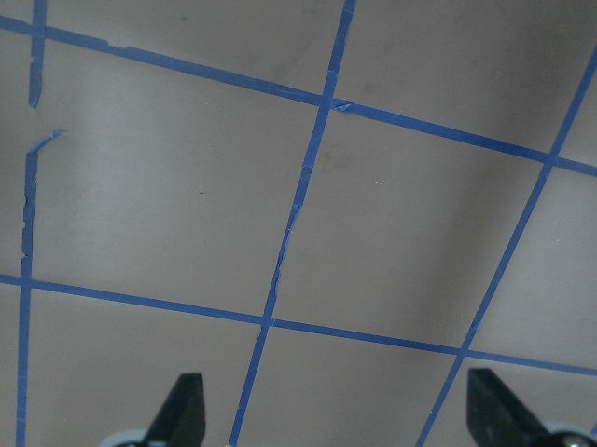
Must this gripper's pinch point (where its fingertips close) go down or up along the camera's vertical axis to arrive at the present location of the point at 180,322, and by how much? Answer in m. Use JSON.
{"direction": "down", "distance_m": 0.047}

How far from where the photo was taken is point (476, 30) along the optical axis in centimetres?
38.0

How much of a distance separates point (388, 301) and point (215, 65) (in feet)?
0.979

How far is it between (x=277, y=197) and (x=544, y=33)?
0.931 ft

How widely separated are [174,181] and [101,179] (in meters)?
0.066

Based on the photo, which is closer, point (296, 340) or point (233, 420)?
point (296, 340)

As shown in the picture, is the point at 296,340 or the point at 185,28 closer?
the point at 185,28

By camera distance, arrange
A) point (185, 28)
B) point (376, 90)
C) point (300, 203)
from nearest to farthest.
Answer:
point (185, 28) → point (376, 90) → point (300, 203)

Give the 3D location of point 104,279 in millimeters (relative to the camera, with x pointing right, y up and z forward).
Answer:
(-196, -55, 435)

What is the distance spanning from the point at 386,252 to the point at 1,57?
0.389m

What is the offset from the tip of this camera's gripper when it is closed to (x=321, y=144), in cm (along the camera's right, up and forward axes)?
(0.8, 13.3, 24.5)

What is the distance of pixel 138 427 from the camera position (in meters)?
0.509

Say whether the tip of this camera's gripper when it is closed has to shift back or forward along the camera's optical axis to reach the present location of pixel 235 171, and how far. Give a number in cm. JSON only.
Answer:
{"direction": "forward", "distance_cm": 24.7}

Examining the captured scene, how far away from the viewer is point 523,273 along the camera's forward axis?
480mm

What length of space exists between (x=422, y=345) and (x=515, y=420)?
0.411 meters

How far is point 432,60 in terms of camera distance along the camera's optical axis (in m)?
0.386

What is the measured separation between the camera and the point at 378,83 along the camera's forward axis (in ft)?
1.277

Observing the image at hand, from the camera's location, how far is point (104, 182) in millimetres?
399

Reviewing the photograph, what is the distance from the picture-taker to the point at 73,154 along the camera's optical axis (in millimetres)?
387

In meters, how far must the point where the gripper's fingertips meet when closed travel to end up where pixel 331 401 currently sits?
0.395

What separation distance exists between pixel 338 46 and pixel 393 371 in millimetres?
365

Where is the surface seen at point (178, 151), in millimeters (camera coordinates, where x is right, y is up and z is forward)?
(-110, 67, 395)

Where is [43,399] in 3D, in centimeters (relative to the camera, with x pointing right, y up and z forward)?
(-28.7, -19.6, 48.2)

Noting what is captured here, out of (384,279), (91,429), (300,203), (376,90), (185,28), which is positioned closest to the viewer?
(185,28)

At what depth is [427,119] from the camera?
406mm

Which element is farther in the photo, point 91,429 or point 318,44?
point 91,429

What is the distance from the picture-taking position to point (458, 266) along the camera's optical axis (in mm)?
469
